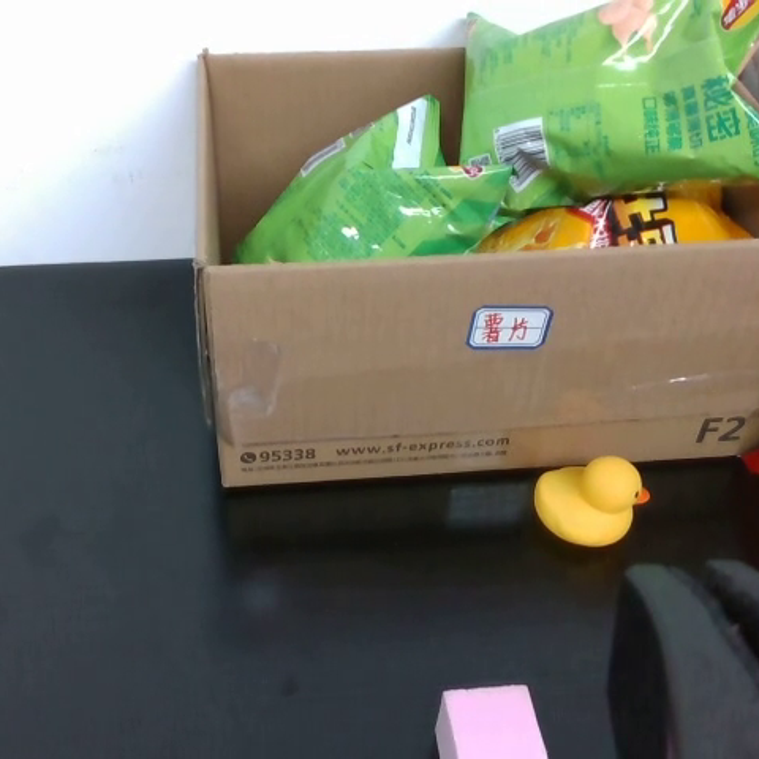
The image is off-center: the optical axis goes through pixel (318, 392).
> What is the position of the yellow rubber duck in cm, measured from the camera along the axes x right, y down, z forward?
(13.8, 5.8, 49.4)
